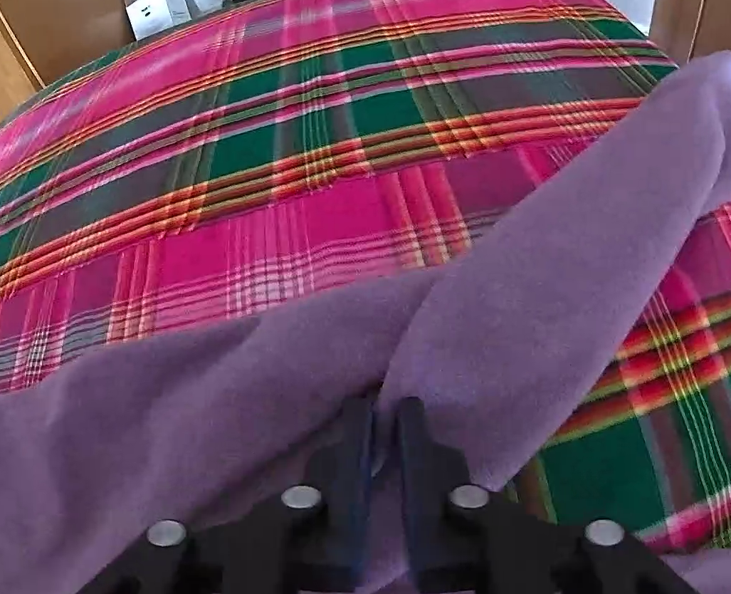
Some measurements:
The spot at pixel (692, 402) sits 12 centimetres from the camera.
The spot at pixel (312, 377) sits 13 centimetres from the camera.
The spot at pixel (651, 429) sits 12 centimetres from the camera.
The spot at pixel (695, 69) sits 16 centimetres from the camera.
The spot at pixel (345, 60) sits 26 centimetres from the camera.
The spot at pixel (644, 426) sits 12 centimetres from the camera.
